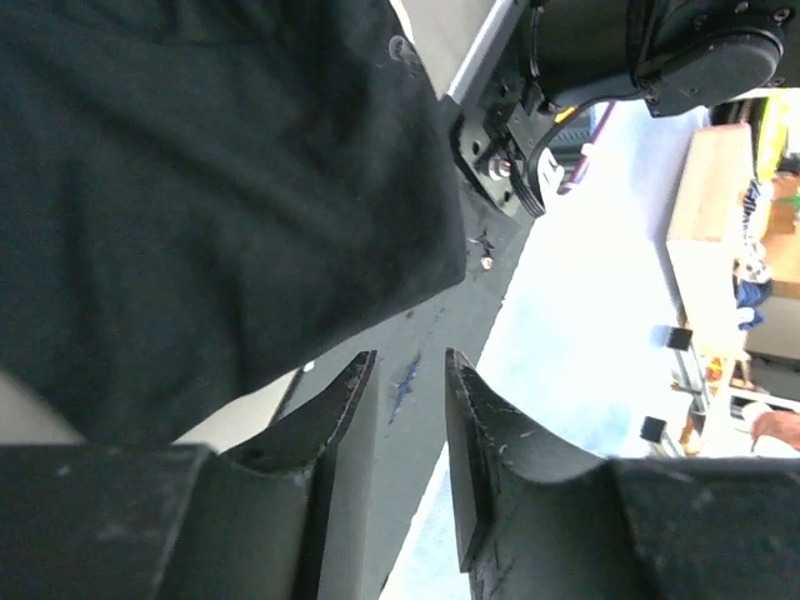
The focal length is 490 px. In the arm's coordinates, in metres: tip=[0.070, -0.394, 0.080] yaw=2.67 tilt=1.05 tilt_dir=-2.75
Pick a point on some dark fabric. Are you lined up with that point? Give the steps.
Dark fabric: pixel (229, 196)
Where the gripper would land if lowered vertically: (287, 333)
Offset right in the image ≈ -0.023 m
Offset up in the image ≈ 0.051 m
Image right, in the arm's axes = (cos(yaw), sin(yaw)) = (cos(2.67), sin(2.67)) = (-0.891, 0.454)
Image up, in the arm's axes = (-sin(yaw), cos(yaw)) = (-0.454, -0.891)
Move = offset right × image right + offset up × image up = -0.023 × (-0.891, 0.454) + 0.051 × (-0.454, -0.891) = (-0.003, -0.056) m
New position = tip + move = (0.070, -0.394) + (-0.003, -0.056) = (0.067, -0.450) m
Length of the move = √((-0.003)² + (-0.056)²) = 0.056 m
Lined up (within 0.02 m)? 0.056 ≥ 0.02, so no
